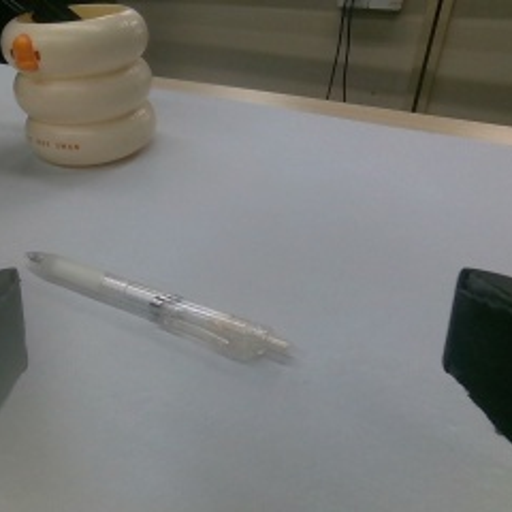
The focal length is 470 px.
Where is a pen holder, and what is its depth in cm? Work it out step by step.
Location: (84, 77)
Edge pixels: (16, 97), (151, 73)
Span in pixels = sqrt((151 - 16)^2 + (97 - 73)^2) = 137 px
Physical span: about 9.5 cm
Distance = focal length * physical span / span in pixels = 470 * 9.5 / 137 = 32.6 cm
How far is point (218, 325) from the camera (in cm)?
20.1
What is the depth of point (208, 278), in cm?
23.6
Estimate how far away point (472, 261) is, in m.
0.238
